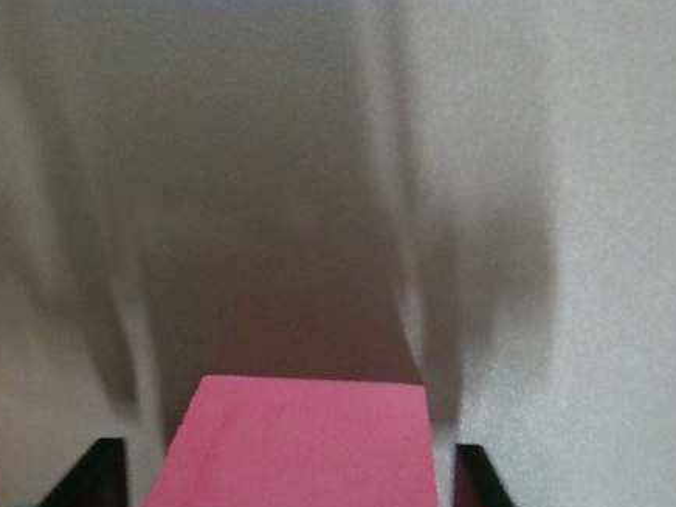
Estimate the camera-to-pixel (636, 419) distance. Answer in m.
0.156 m.
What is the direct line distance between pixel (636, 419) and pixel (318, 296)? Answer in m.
0.088 m.
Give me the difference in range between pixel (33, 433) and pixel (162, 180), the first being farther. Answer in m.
0.028 m.
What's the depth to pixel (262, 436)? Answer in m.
0.136 m.
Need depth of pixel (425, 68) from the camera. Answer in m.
0.131 m.
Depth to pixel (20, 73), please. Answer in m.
0.137 m.
